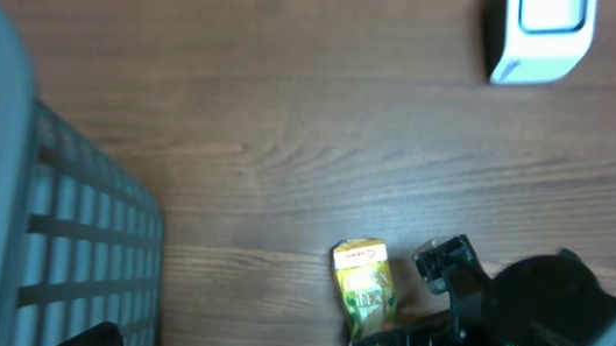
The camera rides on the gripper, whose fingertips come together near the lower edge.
**Distance, please: fingertips to the green packet.**
approximately 28.3 centimetres

